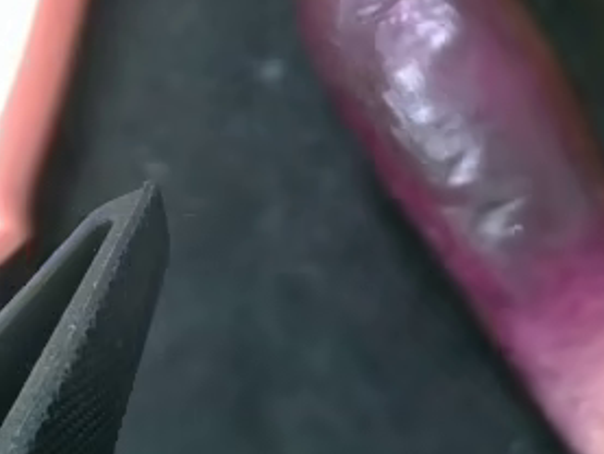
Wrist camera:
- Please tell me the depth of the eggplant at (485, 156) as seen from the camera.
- Approximately 12.6 cm.
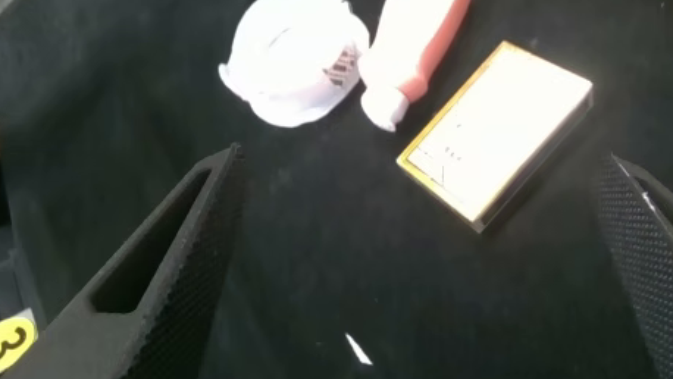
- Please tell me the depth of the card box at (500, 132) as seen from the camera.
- Approximately 24.7 cm.
